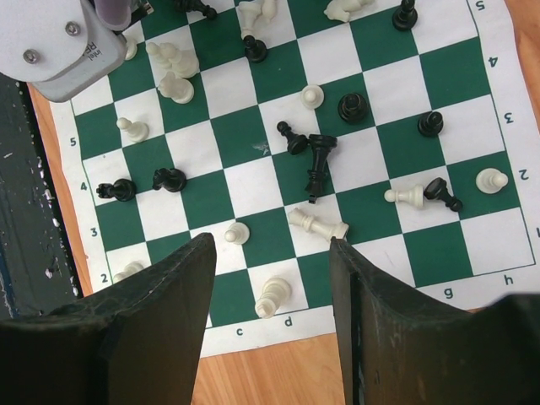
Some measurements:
required lateral move for the black pawn located at (436, 191)	right
gripper approach distance the black pawn located at (436, 191)	6.9 cm
